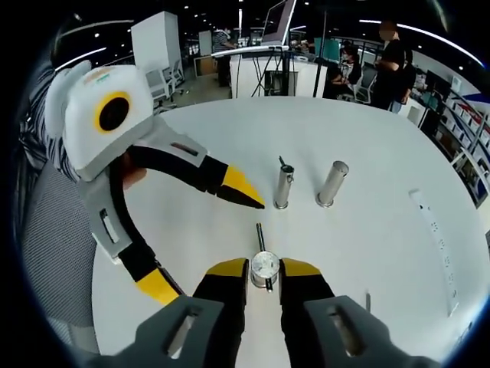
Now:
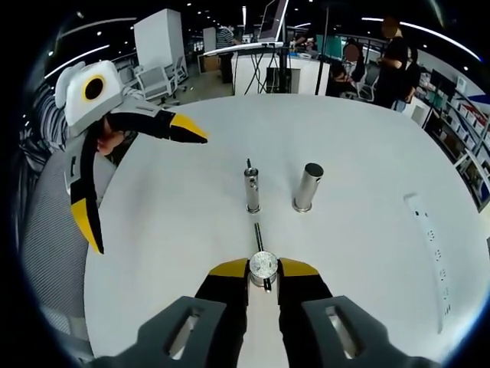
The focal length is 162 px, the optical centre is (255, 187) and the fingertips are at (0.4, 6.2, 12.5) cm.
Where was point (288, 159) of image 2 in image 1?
[304, 157]
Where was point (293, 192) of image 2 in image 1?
[316, 189]
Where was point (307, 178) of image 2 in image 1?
[334, 174]
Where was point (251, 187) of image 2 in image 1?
[288, 183]
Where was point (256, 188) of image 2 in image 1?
[291, 184]
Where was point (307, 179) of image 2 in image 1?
[334, 175]
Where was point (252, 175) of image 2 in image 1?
[288, 172]
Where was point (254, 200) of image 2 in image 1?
[284, 196]
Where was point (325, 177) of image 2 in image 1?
[348, 174]
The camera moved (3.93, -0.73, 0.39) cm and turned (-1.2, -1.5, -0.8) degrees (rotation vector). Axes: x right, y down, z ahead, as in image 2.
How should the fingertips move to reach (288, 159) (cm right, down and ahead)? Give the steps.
In image 1: (304, 157)
Lens distortion: too large to triangulate
Estimated depth ≈ 25.9 cm
Right of the camera ≈ 5.4 cm
Down from the camera ≈ -4.7 cm
From the fingertips = (right, down, depth) - fingertips = (5.4, -4.7, 25.9) - (0.4, 6.2, 12.5) = (5.0, -10.9, 13.4) cm
Would closing now pinch that exact spot? no
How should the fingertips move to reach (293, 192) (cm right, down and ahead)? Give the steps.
In image 1: (316, 189)
Lens distortion: too large to triangulate
Estimated depth ≈ 21.6 cm
Right of the camera = (x - centre x) * depth / focal length = (293 - 255) * 21.6 / 162 = 5.1 cm
Down from the camera = (y - centre y) * depth / focal length = (192 - 187) * 21.6 / 162 = 0.7 cm
From the fingertips = (right, down, depth) - fingertips = (5.1, 0.7, 21.6) - (0.4, 6.2, 12.5) = (4.7, -5.5, 9.1) cm
Would closing now pinch that exact spot? no
